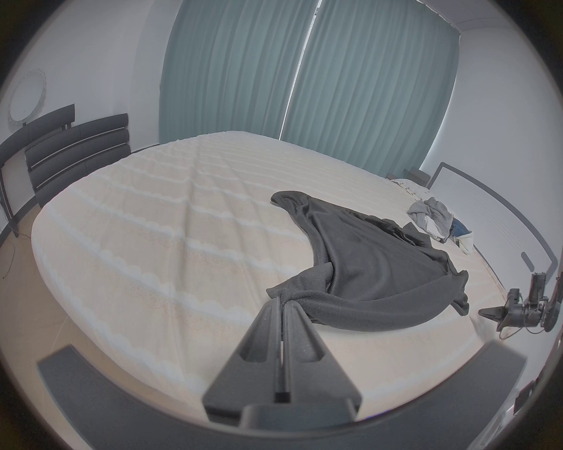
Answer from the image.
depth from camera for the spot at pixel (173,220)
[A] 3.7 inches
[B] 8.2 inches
B
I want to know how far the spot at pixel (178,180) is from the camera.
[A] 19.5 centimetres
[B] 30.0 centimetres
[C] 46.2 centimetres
B
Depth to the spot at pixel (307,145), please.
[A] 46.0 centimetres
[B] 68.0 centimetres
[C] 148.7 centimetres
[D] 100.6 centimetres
C
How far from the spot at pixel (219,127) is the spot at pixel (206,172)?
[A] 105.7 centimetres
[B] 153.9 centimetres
B
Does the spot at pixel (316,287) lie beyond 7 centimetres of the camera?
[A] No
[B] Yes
B
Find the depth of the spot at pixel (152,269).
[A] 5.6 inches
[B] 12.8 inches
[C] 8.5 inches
A
